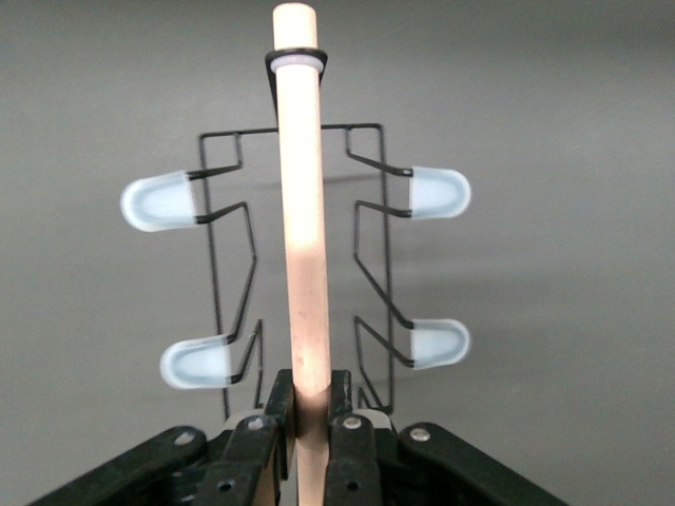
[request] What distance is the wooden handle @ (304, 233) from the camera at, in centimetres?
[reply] 13.4
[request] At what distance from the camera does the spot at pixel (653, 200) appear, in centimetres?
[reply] 46.1
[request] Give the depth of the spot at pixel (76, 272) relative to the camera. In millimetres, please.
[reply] 469
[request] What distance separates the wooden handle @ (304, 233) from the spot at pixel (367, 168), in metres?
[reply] 0.336
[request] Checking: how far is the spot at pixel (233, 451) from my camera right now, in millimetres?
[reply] 105
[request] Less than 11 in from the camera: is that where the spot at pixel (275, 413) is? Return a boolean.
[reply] True
